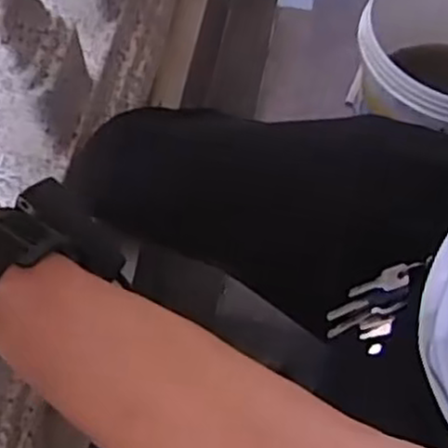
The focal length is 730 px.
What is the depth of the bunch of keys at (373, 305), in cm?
63.2
